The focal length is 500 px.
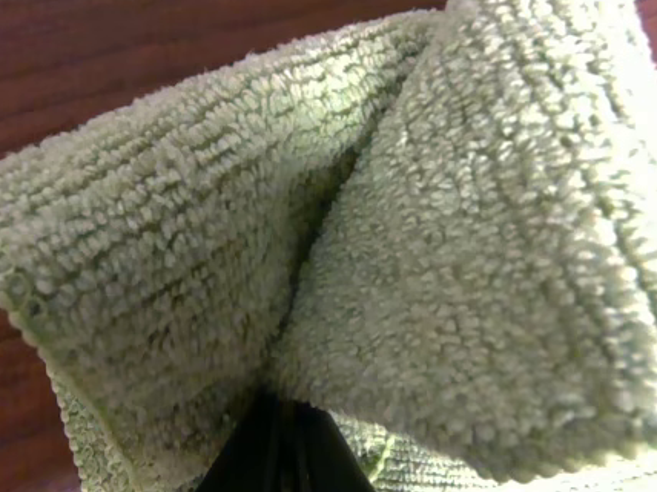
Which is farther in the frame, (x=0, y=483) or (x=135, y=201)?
(x=0, y=483)

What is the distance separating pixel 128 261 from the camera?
68mm

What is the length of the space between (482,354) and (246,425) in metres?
0.039

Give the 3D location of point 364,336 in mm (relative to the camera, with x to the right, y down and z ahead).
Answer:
(5, 14, 77)

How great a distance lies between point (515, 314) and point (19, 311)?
6.2 cm

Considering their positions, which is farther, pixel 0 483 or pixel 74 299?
pixel 0 483

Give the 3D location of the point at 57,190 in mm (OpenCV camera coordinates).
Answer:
(-37, -7, 64)

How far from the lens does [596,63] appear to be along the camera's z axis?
0.070 m

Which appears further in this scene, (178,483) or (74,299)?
(178,483)

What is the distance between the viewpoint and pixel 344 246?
0.085 metres

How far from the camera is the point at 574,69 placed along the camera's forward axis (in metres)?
0.070

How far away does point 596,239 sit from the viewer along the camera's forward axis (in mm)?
60

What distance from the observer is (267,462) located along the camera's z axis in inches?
2.68

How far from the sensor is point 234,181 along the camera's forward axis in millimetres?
78

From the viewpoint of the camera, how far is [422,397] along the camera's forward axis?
66 millimetres

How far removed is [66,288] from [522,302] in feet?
0.191

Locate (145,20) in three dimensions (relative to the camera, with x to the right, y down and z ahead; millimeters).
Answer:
(-39, -48, 101)

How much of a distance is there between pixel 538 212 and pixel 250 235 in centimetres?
4.3

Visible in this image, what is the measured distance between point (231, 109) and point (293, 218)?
2.2cm

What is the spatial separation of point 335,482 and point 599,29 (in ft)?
0.231

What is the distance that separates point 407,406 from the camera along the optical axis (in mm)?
67
